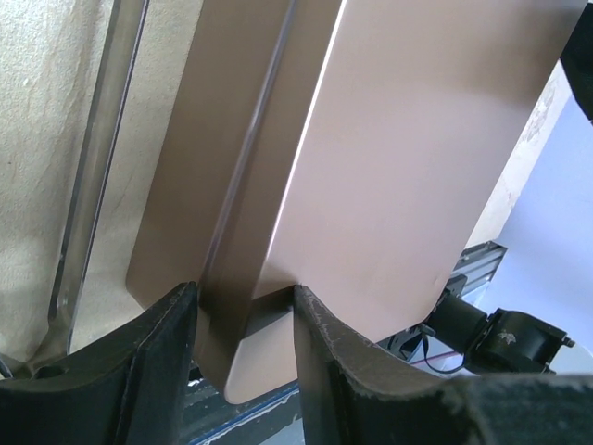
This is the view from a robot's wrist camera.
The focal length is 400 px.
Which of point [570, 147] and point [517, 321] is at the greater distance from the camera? point [570, 147]
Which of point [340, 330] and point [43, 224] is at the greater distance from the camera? point [43, 224]
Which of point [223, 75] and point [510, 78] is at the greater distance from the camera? point [510, 78]
